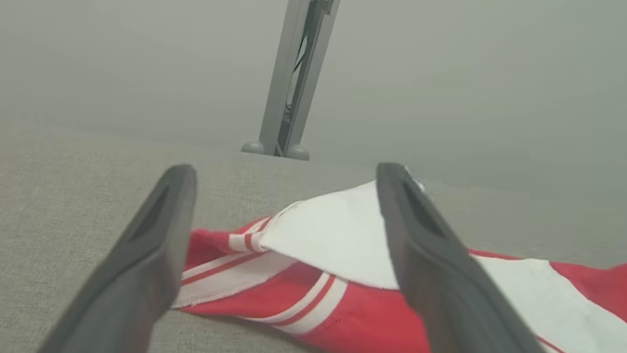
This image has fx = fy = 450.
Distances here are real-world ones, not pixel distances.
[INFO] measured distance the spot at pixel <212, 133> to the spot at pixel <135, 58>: 16.2 cm
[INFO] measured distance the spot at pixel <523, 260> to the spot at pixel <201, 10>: 50.5 cm
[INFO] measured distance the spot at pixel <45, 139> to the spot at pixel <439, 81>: 56.5 cm
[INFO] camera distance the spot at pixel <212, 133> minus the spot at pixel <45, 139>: 34.2 cm
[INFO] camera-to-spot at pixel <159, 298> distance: 8.0 cm
